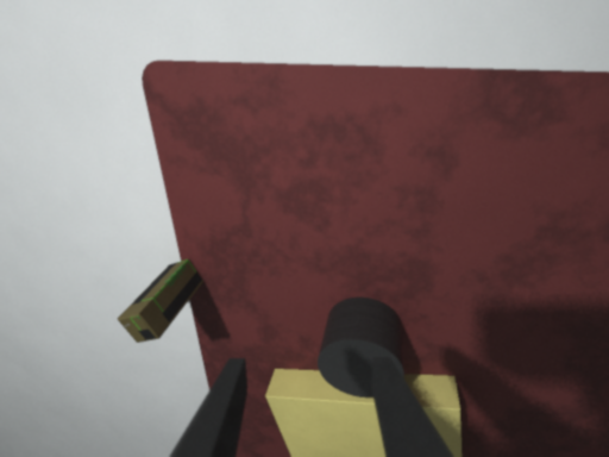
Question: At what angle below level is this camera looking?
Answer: 57 degrees

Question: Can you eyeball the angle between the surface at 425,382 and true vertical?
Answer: 0 degrees

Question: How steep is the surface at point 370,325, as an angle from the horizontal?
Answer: 90 degrees

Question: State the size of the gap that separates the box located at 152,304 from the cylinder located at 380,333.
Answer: 0.08 m

